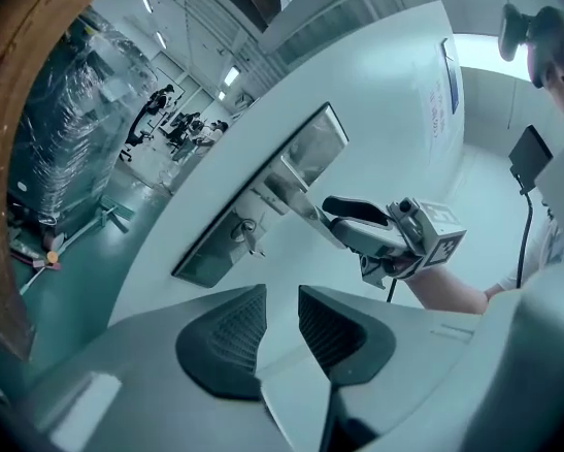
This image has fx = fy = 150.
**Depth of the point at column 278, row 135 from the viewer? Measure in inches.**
6.2

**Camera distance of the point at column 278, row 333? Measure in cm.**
43.6

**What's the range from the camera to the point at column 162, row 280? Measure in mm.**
193

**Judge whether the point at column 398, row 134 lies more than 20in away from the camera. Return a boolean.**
false

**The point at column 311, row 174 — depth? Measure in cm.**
19.5

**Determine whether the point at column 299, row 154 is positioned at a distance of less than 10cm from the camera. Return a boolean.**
false

